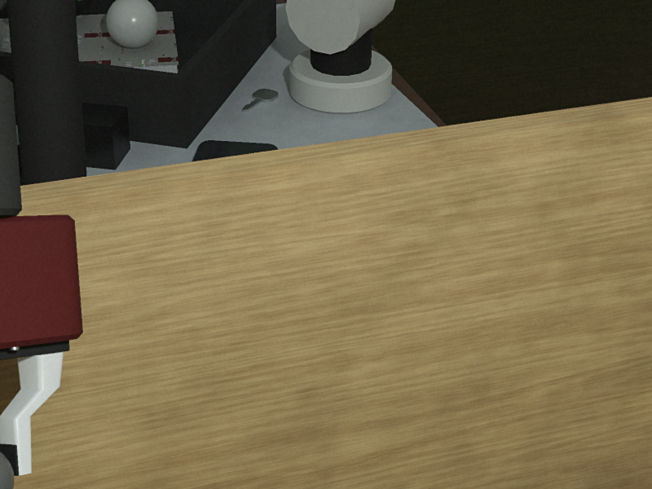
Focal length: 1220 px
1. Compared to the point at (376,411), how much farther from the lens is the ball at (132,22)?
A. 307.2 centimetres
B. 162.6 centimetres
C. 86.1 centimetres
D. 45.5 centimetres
D.
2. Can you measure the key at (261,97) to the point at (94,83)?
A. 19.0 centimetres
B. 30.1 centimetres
A.
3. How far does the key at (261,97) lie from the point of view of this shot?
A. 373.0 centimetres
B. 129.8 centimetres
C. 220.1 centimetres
B.
